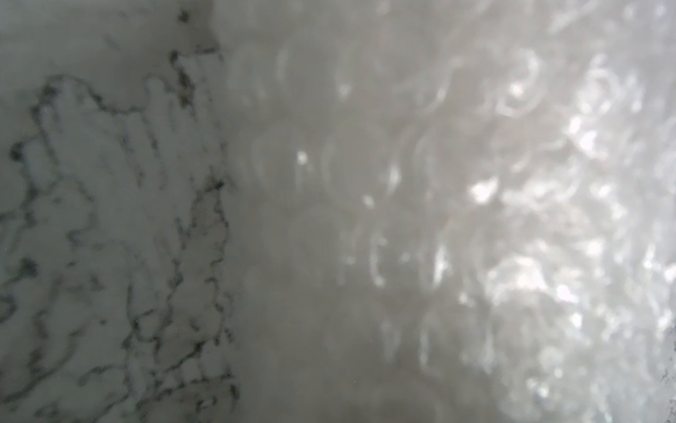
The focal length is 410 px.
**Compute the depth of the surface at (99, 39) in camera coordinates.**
7.7 cm

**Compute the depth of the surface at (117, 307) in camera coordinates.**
8.6 cm

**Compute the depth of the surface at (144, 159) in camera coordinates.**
8.3 cm

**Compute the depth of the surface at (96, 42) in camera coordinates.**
7.7 cm

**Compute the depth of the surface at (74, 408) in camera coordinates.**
8.6 cm

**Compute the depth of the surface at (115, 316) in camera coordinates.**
8.6 cm

